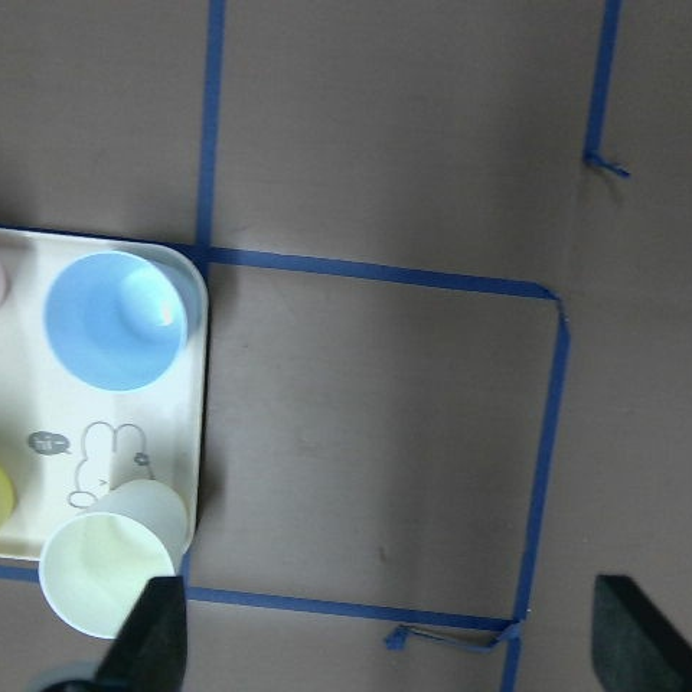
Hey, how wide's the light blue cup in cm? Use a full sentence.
The light blue cup has a width of 8.5 cm.

